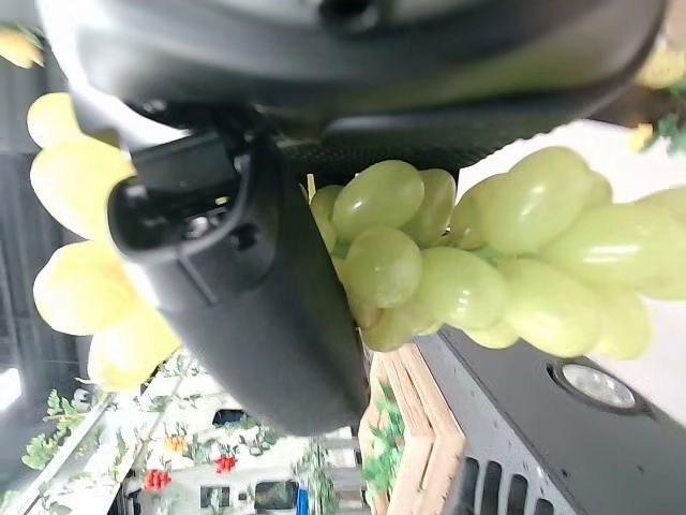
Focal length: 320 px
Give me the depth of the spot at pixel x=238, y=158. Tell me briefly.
In camera coordinates, the spot at pixel x=238, y=158 has a depth of 2.1 in.
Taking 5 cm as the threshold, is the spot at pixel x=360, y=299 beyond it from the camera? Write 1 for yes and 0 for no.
1
